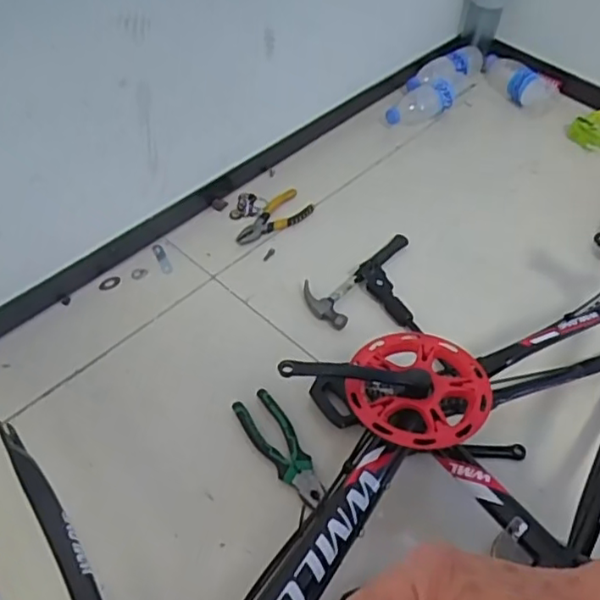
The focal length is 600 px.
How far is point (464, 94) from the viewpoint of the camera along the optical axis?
50.39 inches

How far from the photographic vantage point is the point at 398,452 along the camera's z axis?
0.667 m

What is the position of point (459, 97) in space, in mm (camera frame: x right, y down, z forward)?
(338, -429, 1269)

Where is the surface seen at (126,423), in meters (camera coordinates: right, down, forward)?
(-0.222, 0.158, 0.769)

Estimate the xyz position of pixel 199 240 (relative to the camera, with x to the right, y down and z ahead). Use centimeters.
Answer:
(-16.2, -9.7, 96.9)

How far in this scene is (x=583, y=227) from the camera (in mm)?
1147

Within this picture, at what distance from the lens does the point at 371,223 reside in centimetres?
110.0

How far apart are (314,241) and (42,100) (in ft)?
1.523

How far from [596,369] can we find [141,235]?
2.352 ft

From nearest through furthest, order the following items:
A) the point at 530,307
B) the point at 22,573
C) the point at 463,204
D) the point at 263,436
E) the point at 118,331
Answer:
the point at 22,573, the point at 263,436, the point at 118,331, the point at 530,307, the point at 463,204

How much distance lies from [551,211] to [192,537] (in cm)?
88.7

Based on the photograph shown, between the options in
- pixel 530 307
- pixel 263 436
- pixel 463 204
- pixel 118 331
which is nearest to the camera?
pixel 263 436

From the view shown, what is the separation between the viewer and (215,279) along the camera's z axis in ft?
3.072

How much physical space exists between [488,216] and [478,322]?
234 mm

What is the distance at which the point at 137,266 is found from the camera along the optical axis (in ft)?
3.037

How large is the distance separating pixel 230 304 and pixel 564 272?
0.588 meters

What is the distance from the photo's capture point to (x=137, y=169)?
0.880 m

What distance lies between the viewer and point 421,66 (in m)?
1.189

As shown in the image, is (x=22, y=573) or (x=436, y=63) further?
(x=436, y=63)

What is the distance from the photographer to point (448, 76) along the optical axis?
120.9 cm

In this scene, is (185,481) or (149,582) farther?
(185,481)

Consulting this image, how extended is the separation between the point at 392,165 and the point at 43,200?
0.636 m

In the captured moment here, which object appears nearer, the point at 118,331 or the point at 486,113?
the point at 118,331
